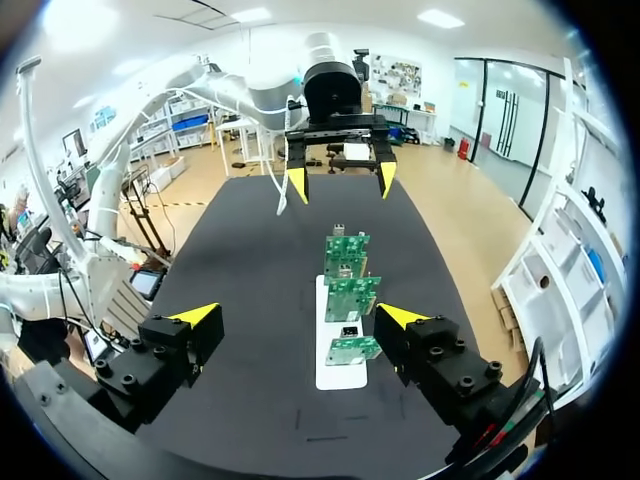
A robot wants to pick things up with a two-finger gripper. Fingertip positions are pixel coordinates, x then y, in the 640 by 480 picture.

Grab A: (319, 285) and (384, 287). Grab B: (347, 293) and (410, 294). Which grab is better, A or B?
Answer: A

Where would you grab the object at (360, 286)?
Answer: [[322, 289], [380, 287]]

